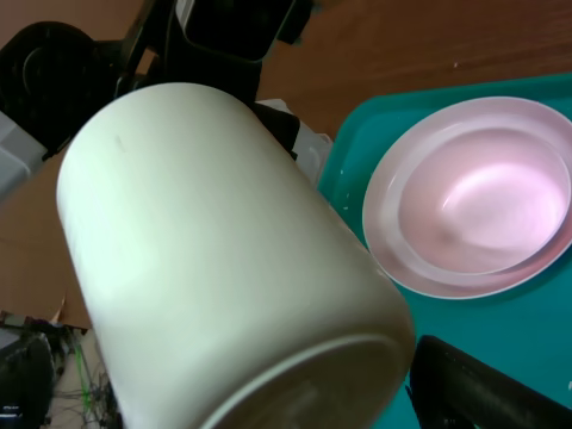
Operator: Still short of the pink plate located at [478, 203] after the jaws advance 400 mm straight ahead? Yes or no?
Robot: no
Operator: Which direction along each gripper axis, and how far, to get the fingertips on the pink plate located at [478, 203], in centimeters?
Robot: right by 21.2 / down by 5.8 / forward by 23.4
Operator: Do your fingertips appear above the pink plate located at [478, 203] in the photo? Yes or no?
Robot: no
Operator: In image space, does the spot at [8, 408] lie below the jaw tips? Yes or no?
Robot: yes
